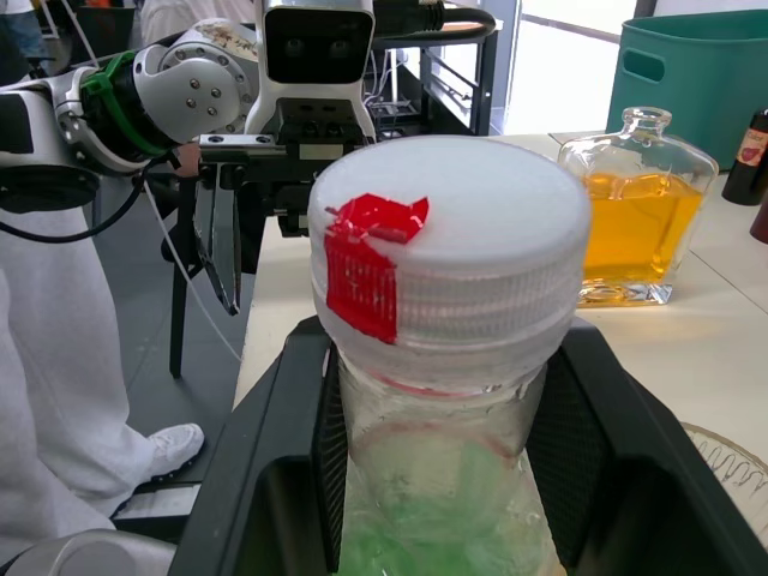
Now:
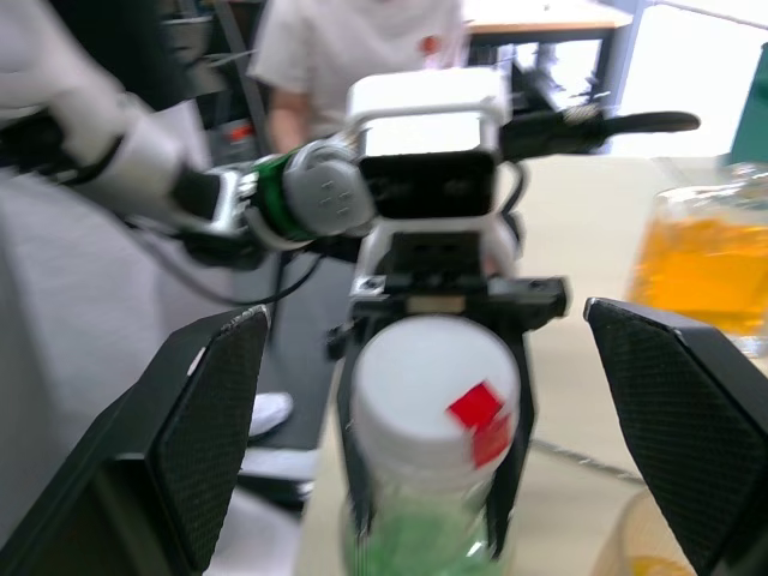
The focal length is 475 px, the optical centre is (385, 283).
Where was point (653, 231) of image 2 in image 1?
hidden
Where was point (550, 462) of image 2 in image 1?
hidden
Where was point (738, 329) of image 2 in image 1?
[647, 278]
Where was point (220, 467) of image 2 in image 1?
on the gripper
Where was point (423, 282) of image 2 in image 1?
moved
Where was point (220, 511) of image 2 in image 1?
on the gripper
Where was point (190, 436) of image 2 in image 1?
on the gripper
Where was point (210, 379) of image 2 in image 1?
on the gripper
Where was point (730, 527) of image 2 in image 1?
on the gripper
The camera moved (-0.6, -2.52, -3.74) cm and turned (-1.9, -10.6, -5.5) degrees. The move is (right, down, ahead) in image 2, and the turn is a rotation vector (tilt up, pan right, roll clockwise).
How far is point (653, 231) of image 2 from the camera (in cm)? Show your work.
Same point in image 1: hidden, so can't triangulate
Depth by eye ≈ 32.2 cm
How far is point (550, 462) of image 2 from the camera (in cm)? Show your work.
Same point in image 1: hidden, so can't triangulate
Depth by eye ≈ 28.0 cm
